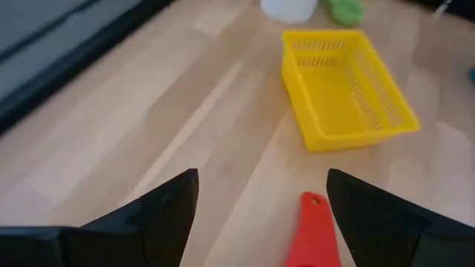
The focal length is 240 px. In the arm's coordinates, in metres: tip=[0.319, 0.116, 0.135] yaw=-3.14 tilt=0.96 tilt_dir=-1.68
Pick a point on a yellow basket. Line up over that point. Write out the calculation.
Yellow basket: pixel (353, 111)
Where the gripper would land: (228, 239)
Gap right in the image ≈ 0.159 m
Gap up in the image ≈ 0.159 m
Image right, in the arm's axes = (cos(yaw), sin(yaw)) = (cos(-3.14), sin(-3.14)) = (-1.000, -0.002)
Image up, in the arm's axes = (-sin(yaw), cos(yaw)) = (0.002, -1.000)
Move = gap right × image right + gap up × image up = 0.159 × (-1.000, -0.002) + 0.159 × (0.002, -1.000) = (-0.159, -0.159) m
Target = tip + move = (0.319, 0.116) + (-0.159, -0.159) = (0.160, -0.043) m
Length of the move = √((-0.159)² + (-0.159)²) = 0.225 m
Lined up already (within 0.02 m)? 0.225 ≥ 0.02, so no
